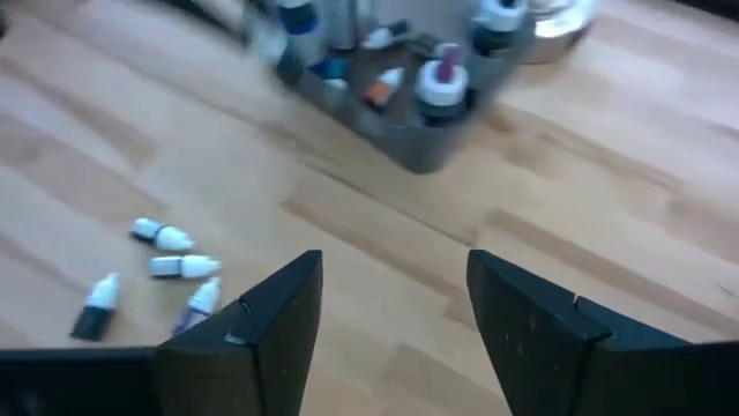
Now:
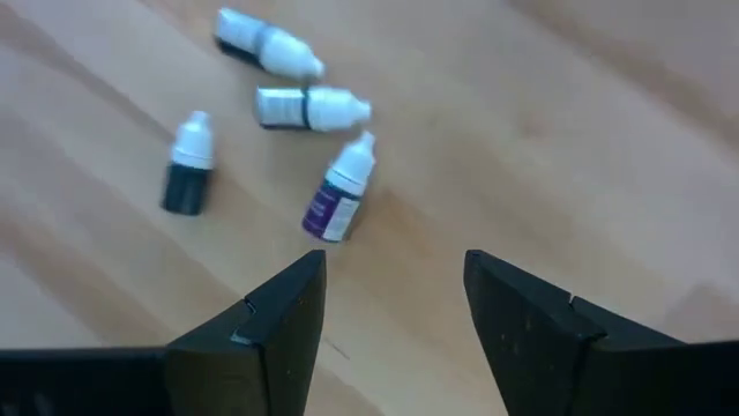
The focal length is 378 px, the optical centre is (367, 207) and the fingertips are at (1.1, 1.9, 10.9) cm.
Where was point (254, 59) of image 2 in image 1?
[152, 242]
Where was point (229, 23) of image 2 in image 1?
[140, 224]
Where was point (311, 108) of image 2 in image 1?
[183, 264]
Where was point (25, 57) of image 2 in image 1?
out of view
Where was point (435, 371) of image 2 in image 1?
out of view
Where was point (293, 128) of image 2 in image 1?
[171, 277]
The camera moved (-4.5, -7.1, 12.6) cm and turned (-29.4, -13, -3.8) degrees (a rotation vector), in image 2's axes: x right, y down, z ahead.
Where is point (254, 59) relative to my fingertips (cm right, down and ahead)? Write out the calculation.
In image 1: (152, 242)
Lens distortion: small, but the shift is too small to rely on once the turn is undone
Depth ≈ 16.6 cm
Right of the camera = (x − centre x) × depth ÷ focal length = (254 − 367) × 16.6 ÷ 378 = -5.0 cm
Down from the camera = (y − centre y) × depth ÷ focal length = (59 − 207) × 16.6 ÷ 378 = -6.5 cm
From the fingertips = (right, down, depth) − fingertips = (-5.0, -6.5, 16.6) − (1.1, 1.9, 10.9) = (-6.1, -8.4, 5.7) cm
Is that point where the fingertips would close? no
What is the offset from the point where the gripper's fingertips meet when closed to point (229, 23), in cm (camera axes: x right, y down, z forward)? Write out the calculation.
In image 1: (140, 224)
Lens distortion: small, but the shift is too small to rely on once the turn is undone
Depth ≈ 15.7 cm
Right of the camera = (x − centre x) × depth ÷ focal length = (229 − 367) × 15.7 ÷ 378 = -5.7 cm
Down from the camera = (y − centre y) × depth ÷ focal length = (23 − 207) × 15.7 ÷ 378 = -7.6 cm
From the fingertips = (right, down, depth) − fingertips = (-5.7, -7.6, 15.7) − (1.1, 1.9, 10.9) = (-6.8, -9.5, 4.8) cm
Is that point where the fingertips would close? no
